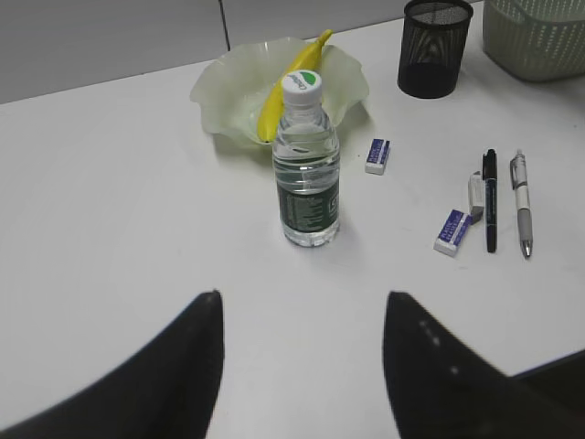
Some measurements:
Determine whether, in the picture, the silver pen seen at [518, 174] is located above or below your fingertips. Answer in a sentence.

The silver pen seen at [518, 174] appears above the fingertips in the picture.

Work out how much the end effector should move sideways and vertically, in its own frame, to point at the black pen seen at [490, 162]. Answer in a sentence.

Shift 210 millimetres right and 63 millimetres down.

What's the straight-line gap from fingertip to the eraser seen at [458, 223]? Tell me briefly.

Roughly 355 millimetres.

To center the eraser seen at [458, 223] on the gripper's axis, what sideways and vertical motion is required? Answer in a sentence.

It's 157 millimetres right and 104 millimetres down.

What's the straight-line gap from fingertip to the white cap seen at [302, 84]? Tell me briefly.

Roughly 242 millimetres.

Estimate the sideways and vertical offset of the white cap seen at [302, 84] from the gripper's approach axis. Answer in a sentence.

Go 3 millimetres right and 34 millimetres up.

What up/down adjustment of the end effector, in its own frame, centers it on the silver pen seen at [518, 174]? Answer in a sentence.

It's 74 millimetres down.

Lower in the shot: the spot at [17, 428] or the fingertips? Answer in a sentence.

The spot at [17, 428] is lower in the shot.

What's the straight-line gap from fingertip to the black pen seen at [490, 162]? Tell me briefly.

Roughly 433 millimetres.

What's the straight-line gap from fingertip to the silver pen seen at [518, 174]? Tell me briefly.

Roughly 442 millimetres.

